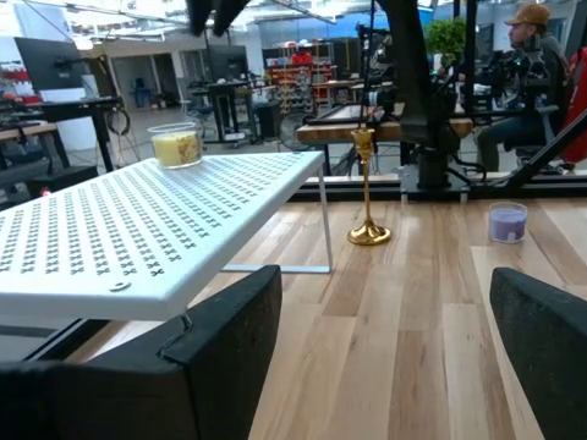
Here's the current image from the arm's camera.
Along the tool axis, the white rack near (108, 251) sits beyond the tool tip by 123 mm.
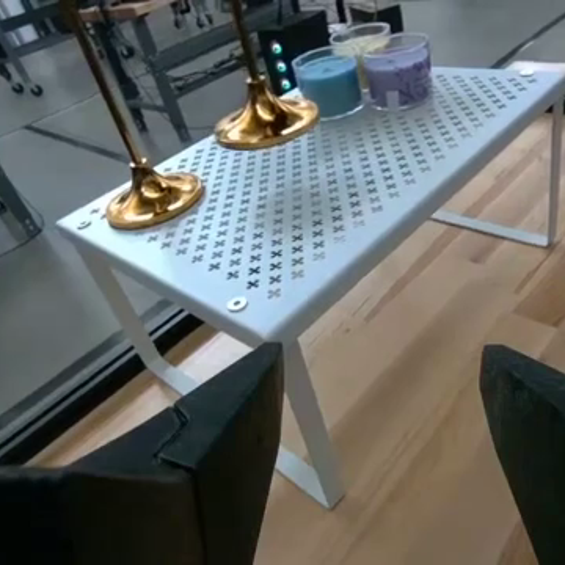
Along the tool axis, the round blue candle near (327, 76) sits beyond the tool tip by 334 mm.
